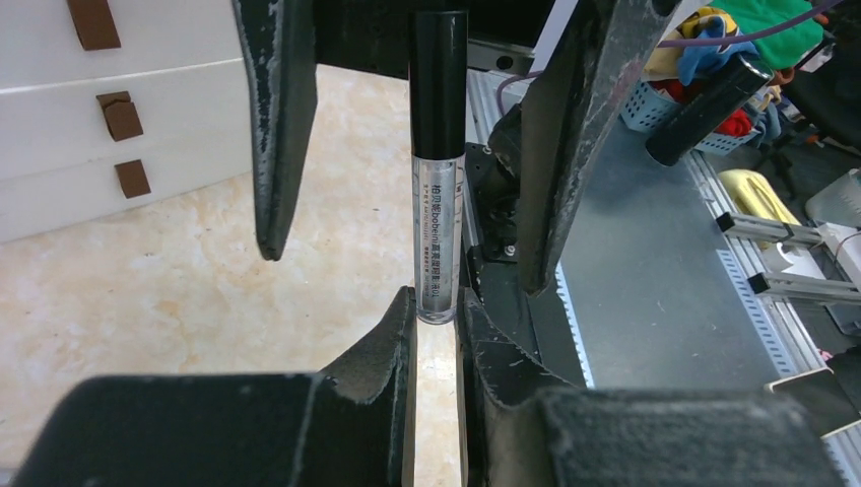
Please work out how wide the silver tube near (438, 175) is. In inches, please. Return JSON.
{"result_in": 0.5}
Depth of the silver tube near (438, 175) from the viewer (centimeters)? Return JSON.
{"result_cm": 11.4}
